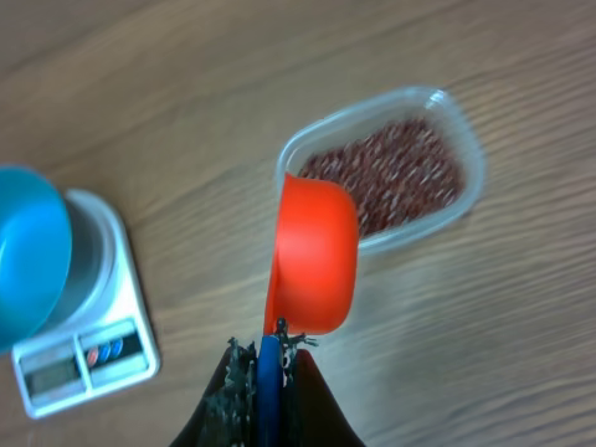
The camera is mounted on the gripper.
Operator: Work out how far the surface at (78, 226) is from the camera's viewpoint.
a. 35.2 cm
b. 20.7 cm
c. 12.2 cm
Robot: a.
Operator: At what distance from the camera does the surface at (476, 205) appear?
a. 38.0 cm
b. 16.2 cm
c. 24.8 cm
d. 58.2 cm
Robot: a.
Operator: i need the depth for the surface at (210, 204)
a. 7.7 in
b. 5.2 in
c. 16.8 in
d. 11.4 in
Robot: c.
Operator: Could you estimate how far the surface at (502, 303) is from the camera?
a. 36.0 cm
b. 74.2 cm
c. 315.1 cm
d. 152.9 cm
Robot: a.
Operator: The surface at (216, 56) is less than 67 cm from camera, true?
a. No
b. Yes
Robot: b.
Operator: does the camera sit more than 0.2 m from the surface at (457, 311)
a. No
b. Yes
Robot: b.
